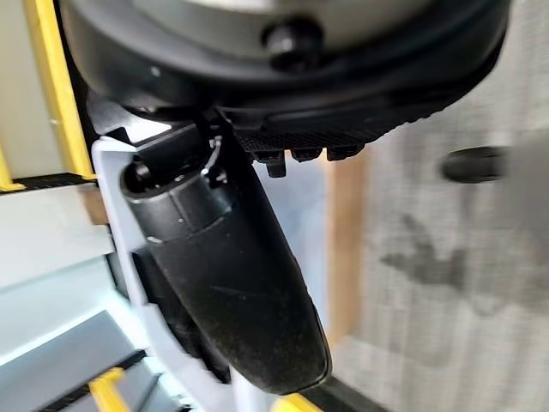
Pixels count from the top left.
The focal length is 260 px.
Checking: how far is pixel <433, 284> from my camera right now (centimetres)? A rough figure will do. 60
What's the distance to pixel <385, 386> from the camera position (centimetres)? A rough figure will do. 76
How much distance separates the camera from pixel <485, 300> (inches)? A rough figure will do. 21
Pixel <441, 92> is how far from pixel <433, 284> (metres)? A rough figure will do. 0.67
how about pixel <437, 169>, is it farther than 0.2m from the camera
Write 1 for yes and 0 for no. 1
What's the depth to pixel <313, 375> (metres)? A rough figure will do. 0.09
